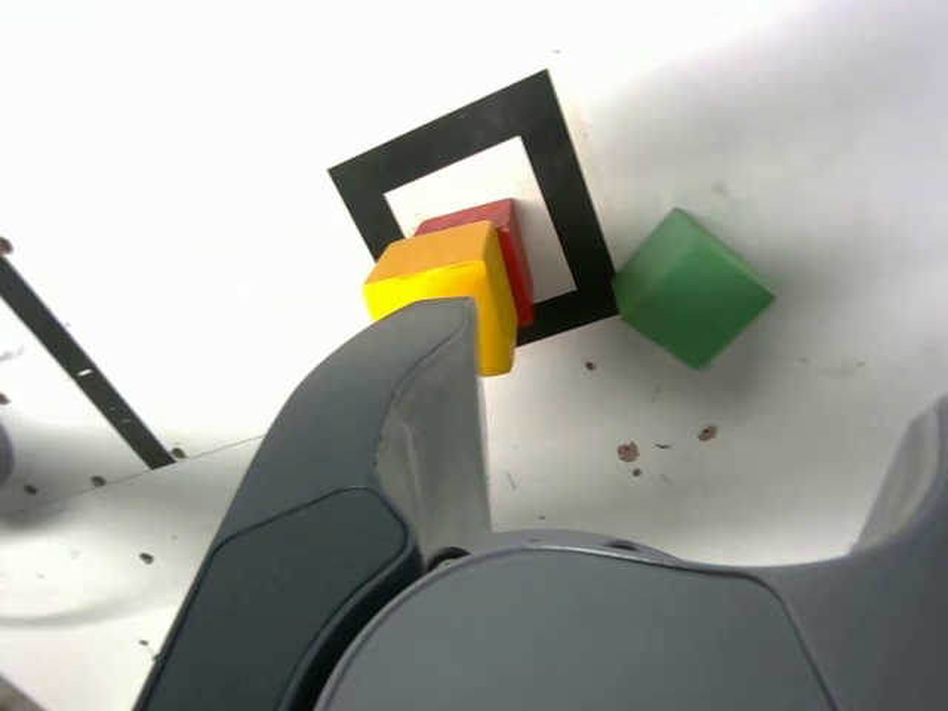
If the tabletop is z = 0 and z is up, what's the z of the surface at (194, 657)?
8 inches
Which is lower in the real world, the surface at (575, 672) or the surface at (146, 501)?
the surface at (146, 501)
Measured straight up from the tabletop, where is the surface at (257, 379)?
0 inches
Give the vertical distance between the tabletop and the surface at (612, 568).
8 inches
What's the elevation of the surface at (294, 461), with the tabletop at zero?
7 inches
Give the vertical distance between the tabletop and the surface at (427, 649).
8 inches
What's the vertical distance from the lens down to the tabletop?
10 inches
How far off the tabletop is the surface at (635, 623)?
8 inches
